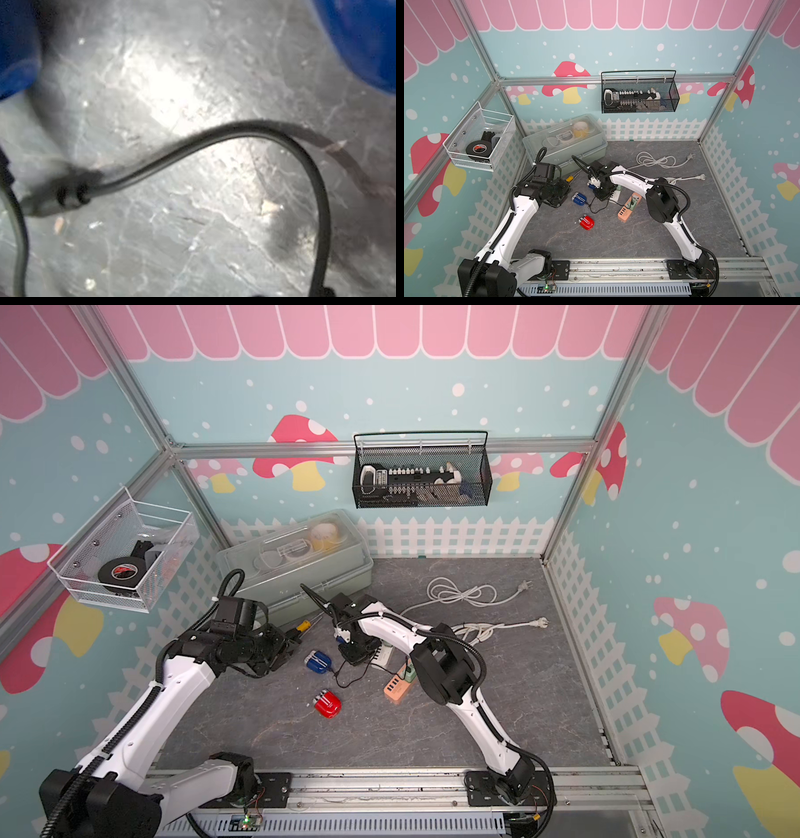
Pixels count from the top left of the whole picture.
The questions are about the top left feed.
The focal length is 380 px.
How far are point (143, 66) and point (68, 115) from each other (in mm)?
27

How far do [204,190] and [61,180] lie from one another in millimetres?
43

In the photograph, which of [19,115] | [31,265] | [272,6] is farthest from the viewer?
[31,265]

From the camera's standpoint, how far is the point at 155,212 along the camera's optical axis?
118mm

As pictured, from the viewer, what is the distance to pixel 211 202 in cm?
10.9

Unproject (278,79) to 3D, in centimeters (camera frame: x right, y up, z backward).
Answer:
(1.9, 1.5, -8.7)

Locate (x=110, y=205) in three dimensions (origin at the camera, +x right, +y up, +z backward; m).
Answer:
(-0.024, -0.015, -0.123)

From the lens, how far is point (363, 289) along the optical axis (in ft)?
0.340

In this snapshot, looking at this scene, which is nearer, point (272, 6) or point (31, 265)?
point (272, 6)

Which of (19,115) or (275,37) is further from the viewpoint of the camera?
(19,115)

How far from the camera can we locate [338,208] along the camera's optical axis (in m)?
0.096

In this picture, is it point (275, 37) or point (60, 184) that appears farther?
point (60, 184)

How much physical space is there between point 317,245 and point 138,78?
0.061 metres

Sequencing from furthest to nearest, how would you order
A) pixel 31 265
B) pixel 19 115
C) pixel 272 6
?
1. pixel 31 265
2. pixel 19 115
3. pixel 272 6

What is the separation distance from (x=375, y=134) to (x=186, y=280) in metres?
0.072

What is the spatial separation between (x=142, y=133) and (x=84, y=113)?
0.016 m

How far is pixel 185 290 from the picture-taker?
0.417 feet

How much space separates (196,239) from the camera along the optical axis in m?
0.117

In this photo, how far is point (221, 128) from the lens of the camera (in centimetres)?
9.8

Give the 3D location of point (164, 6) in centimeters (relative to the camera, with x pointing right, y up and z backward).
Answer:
(-0.7, 3.1, -9.0)

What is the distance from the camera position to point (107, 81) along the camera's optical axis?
0.342ft

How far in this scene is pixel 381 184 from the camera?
89 millimetres
